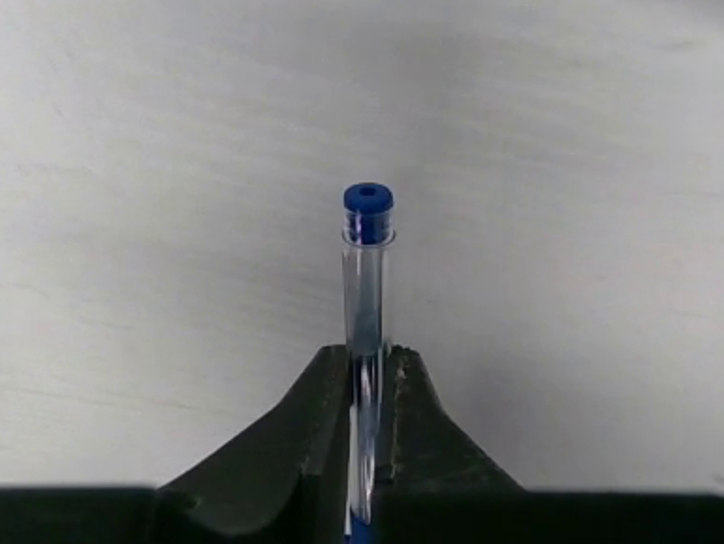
Prompt: how far between the spot at pixel x=247, y=505 and the pen at x=367, y=256
Measure in centimeters. Roughly is fine. Digits only.
Response: 7

Prompt: Not the pixel distance, the real one: how far is the spot at pixel x=111, y=206 from the spot at pixel x=655, y=95 in centimeters? Roughly is fine. Digits only.
Response: 12

Prompt: Assess if the spot at pixel x=608, y=213 is at a larger distance from the camera than the pen at x=367, y=256. Yes or no?
Response: Yes.

Prompt: What is the distance between the camera and the spot at pixel x=298, y=72 in centimeters? Roughly is fine. Digits only.
Response: 16

Prompt: How far is the spot at pixel x=655, y=95 from where the picture was taken in centimeters? Roughly is fine. Digits only.
Response: 15

Prompt: Say which is more distant from the camera: the spot at pixel x=251, y=349 or the spot at pixel x=247, y=505.
Response: spot at pixel x=251, y=349

Prompt: Q: distance between the spot at pixel x=298, y=72 and the spot at pixel x=608, y=213 in centimeters? Roughly is fine. Digits only.
Response: 8

